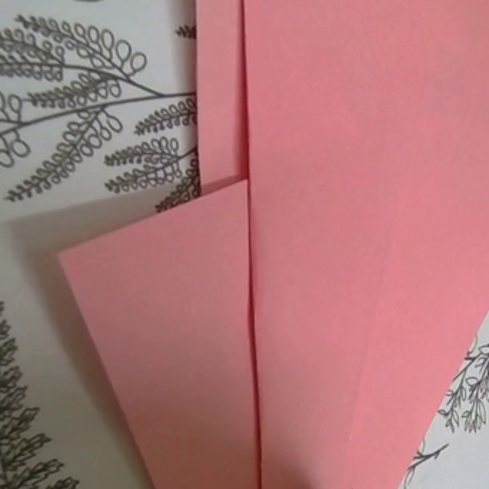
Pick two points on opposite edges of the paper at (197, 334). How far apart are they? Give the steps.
True size ≈ 4.4 cm
Edges: (151, 217), (258, 487)
Apparent size = sqrt((258 - 151)^2 + (487 - 217)^2) = 290 px
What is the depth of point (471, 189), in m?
0.123
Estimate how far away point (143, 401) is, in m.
0.077
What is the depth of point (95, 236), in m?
0.073
